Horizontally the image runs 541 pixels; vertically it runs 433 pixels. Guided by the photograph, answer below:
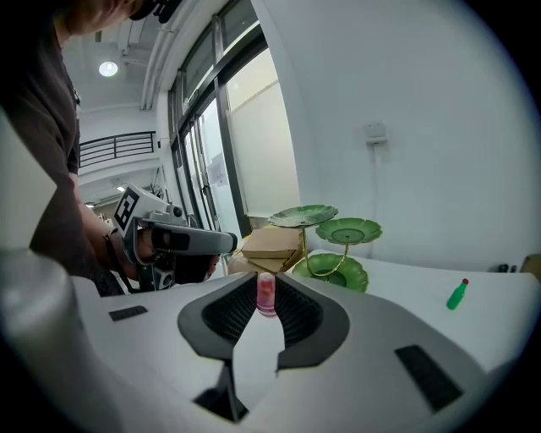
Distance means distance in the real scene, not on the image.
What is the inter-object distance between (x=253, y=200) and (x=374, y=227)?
124.3 cm

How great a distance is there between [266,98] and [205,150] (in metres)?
1.29

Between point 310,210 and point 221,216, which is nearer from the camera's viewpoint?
point 310,210

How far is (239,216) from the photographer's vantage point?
1.57m

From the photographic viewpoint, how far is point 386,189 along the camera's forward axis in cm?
40.5

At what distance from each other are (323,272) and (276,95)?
1.31 m

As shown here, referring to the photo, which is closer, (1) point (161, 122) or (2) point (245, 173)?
(2) point (245, 173)

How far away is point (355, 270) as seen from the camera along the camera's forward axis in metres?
0.36

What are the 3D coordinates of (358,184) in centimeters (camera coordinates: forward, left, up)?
(47.5, -38.8, 11.1)

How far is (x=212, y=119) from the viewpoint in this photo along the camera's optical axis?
59.25 inches

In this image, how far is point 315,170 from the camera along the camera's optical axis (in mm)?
573

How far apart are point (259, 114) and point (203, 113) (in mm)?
1272

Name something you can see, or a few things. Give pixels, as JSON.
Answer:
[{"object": "small pink bottle", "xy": [266, 296]}]

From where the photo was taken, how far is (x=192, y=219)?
3.17 meters

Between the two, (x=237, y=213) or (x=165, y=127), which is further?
(x=165, y=127)

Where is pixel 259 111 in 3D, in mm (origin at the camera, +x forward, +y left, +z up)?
(1038, 78, 949)

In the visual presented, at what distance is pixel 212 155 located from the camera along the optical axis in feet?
5.59

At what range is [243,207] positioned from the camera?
61.37 inches
